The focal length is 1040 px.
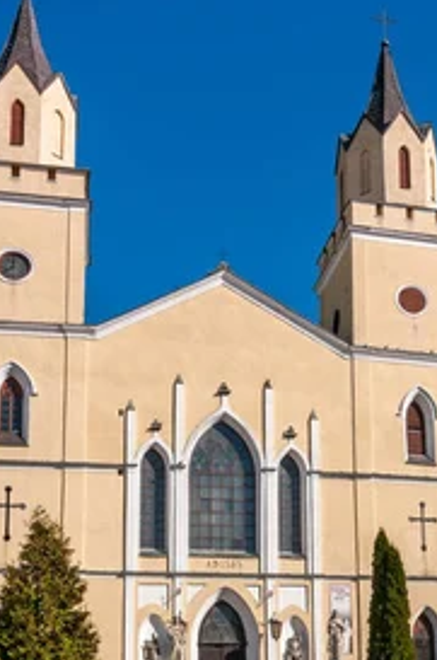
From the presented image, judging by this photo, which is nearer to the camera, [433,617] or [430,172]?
[433,617]

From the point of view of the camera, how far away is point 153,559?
29.0 metres

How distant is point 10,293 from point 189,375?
18.8 feet

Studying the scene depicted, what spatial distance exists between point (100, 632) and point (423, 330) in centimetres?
1392

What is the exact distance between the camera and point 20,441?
2944 centimetres

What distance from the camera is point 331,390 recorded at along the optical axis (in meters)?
31.9

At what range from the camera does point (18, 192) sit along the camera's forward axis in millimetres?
32049

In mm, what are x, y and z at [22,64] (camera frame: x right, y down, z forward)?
(-6037, -8076, 33756)

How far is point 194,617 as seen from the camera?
94.1 ft

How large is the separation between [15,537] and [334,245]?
1456 cm

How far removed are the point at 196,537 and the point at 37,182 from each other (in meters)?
11.7

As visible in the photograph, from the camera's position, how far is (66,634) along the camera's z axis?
81.4 feet

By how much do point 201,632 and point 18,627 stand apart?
6389mm

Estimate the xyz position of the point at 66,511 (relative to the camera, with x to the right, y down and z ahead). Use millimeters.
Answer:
(-4260, 5038, 28780)

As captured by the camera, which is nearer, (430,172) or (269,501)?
(269,501)

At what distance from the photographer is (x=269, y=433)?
1217 inches

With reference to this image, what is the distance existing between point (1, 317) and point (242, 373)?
7.29 metres

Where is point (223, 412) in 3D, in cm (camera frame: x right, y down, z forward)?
(14, 243, 3096)

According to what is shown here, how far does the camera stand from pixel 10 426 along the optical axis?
1176 inches

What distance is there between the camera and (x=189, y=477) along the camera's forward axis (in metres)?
30.3
